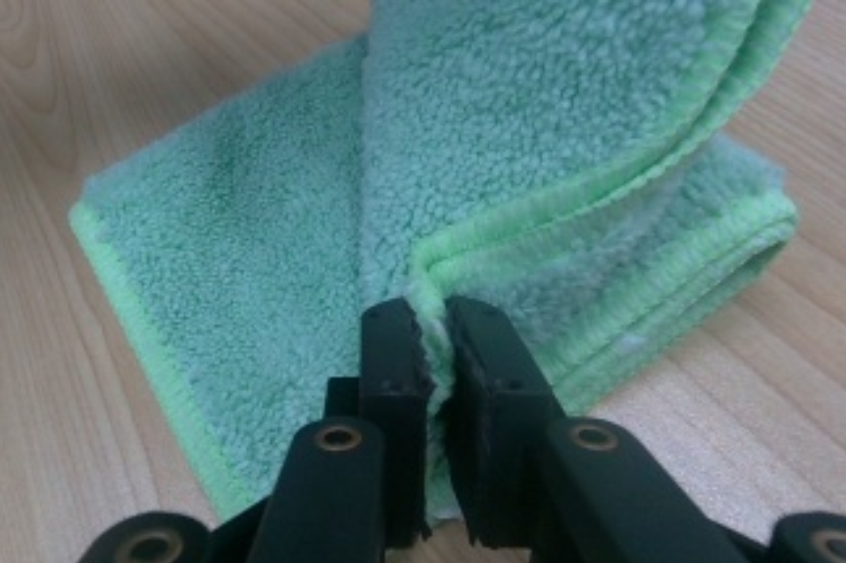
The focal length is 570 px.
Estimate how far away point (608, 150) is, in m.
0.094
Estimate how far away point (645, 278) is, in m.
0.094
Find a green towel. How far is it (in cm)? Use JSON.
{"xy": [483, 158], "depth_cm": 10.0}
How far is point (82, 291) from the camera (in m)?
0.160
